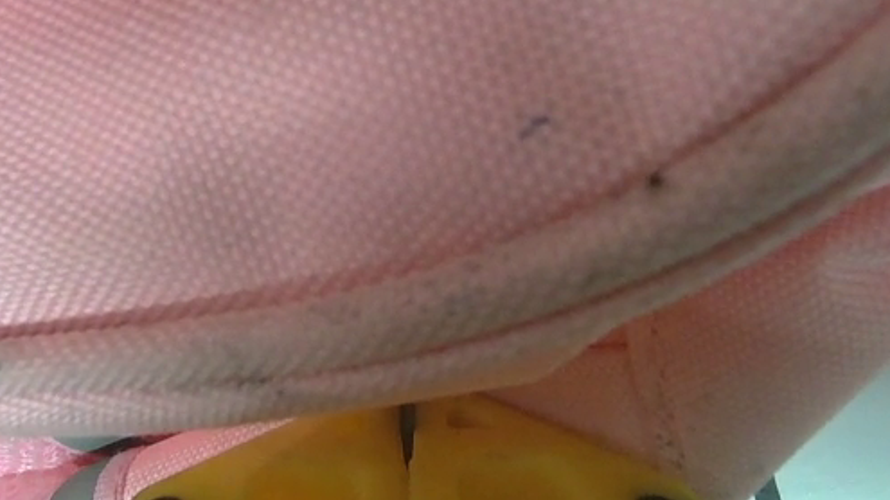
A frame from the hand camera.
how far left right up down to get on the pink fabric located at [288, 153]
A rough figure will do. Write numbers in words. left one centimetre and up five centimetres
